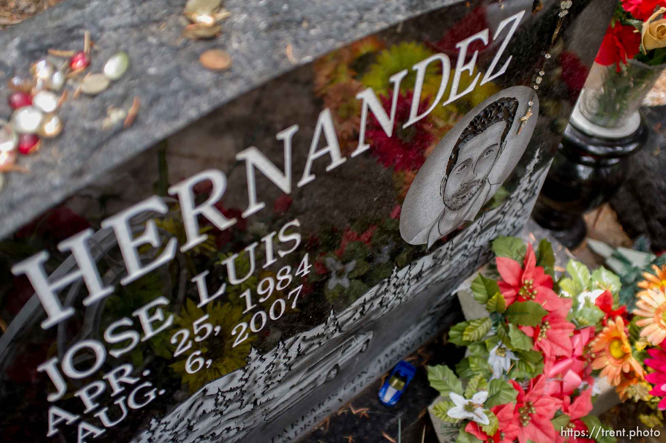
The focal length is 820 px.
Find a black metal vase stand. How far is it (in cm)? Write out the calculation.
Location: (585, 174)
Opposite edges: (548, 229), (637, 112)
Size in the image = √((637 − 548)² + (229 − 112)²) = 147 px
Physical size ≈ 17.6 cm
Distance = focal length × physical size / size in the image = 820 × 17.6 / 147 = 98.2 cm
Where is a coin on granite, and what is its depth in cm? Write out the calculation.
Location: (201, 31)
Opposite edges: (182, 32), (221, 30)
Size in the image = √((221 − 182)² + (32 − 30)²) = 39 px
Physical size ≈ 2.4 cm
Distance = focal length × physical size / size in the image = 820 × 2.4 / 39 = 50.5 cm
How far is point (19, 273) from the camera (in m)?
0.47
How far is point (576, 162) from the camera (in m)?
0.97
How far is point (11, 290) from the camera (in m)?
0.48
